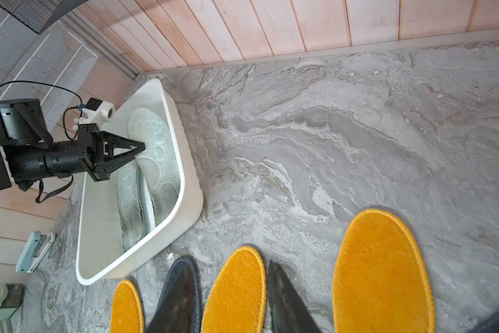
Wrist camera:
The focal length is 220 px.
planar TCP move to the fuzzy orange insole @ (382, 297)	14.0 centimeters right, 12.2 centimeters down.
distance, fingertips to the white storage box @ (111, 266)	31.6 centimeters.
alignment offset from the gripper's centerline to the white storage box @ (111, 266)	18.1 centimeters left, 20.4 centimeters down.
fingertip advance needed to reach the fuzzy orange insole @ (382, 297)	6.8 centimeters.
